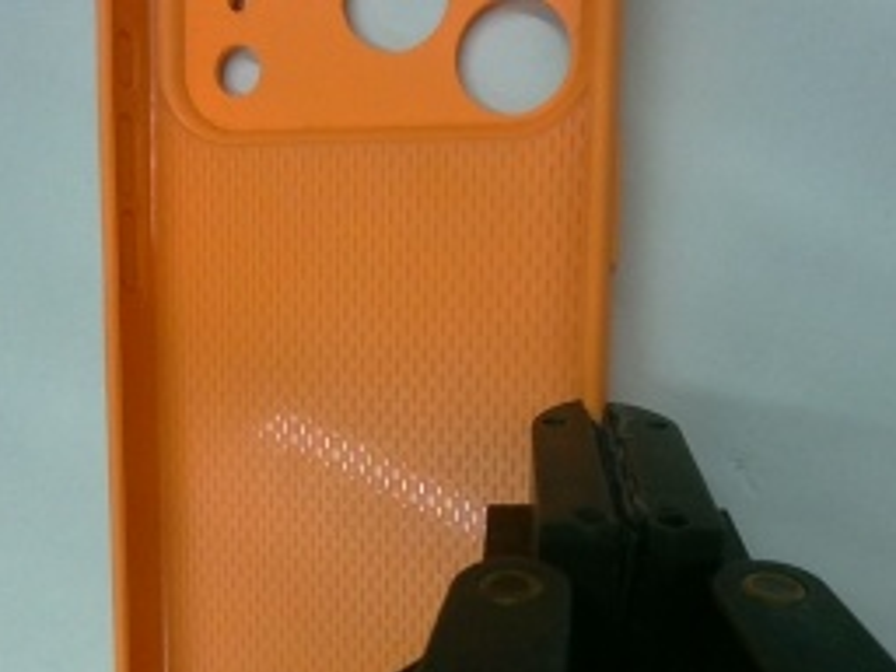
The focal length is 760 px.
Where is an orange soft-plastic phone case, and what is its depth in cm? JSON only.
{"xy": [358, 225], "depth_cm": 11.0}
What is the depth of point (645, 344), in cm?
11.0
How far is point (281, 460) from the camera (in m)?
0.103
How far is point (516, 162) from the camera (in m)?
0.109
